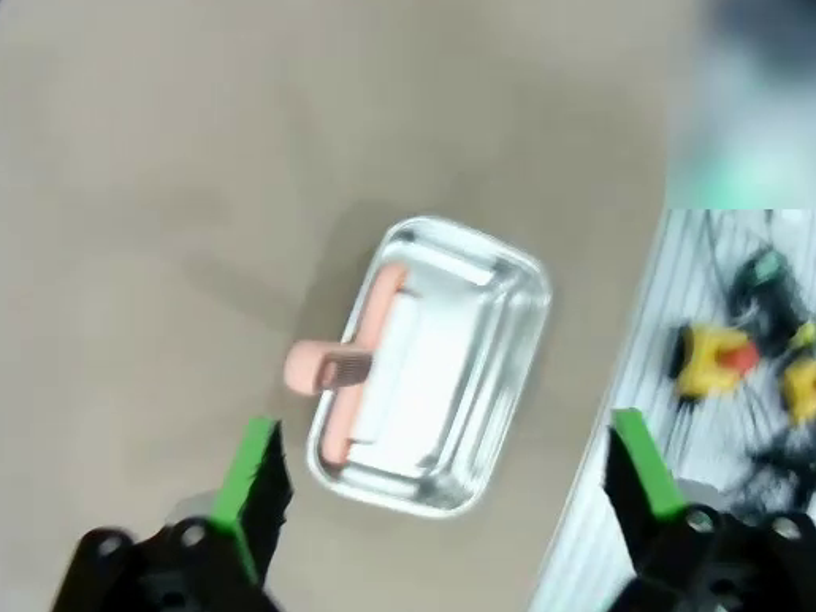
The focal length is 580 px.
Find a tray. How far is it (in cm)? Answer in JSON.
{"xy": [444, 387], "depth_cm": 43.1}
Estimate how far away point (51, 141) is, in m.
0.342
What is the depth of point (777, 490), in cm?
72.9
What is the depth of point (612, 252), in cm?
48.1
